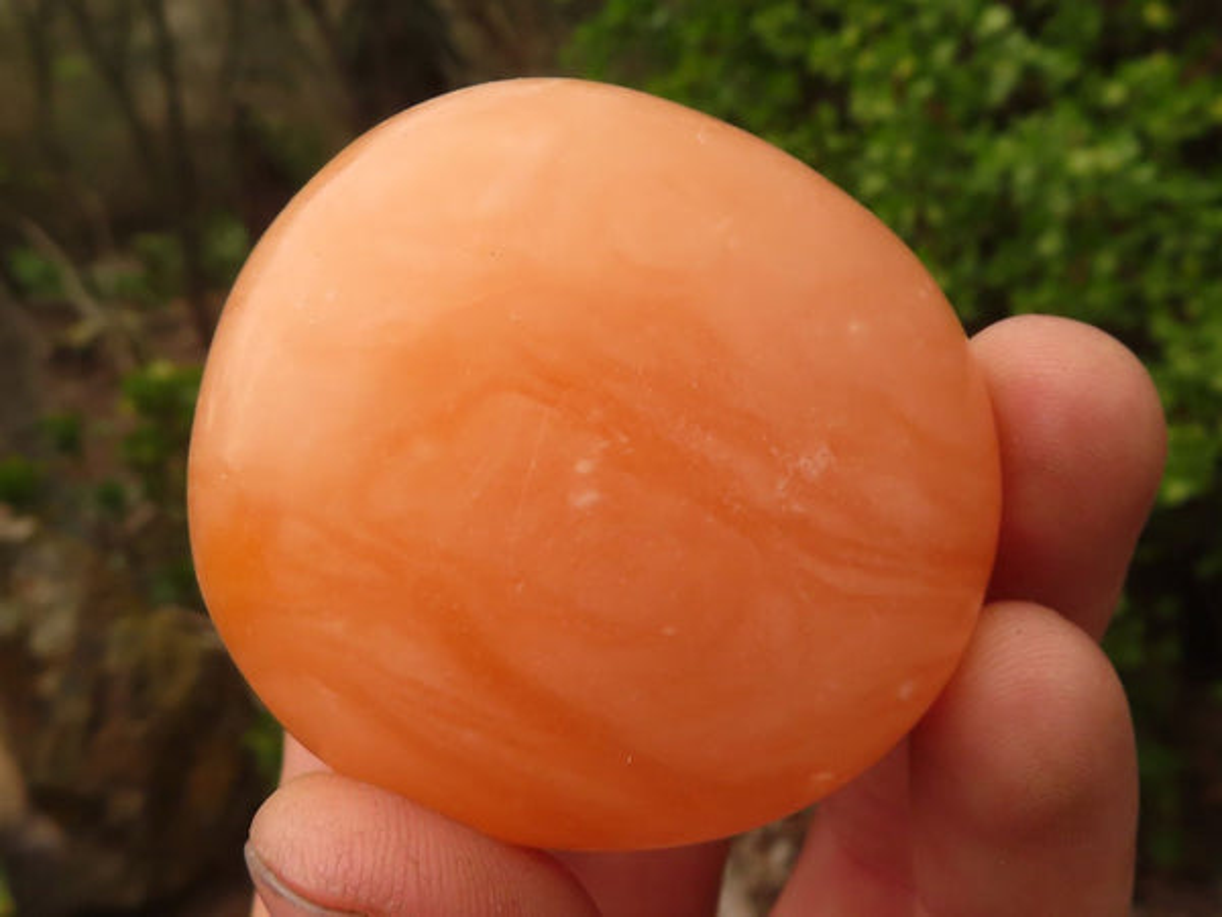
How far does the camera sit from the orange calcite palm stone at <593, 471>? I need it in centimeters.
12.4 cm
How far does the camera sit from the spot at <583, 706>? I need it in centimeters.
12.6 cm
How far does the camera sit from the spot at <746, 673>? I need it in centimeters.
12.6 cm
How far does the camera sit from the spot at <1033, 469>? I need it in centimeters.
14.3 cm
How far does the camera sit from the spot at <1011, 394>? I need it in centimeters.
14.4 cm
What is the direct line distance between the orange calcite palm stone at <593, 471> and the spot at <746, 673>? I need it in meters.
0.019 m
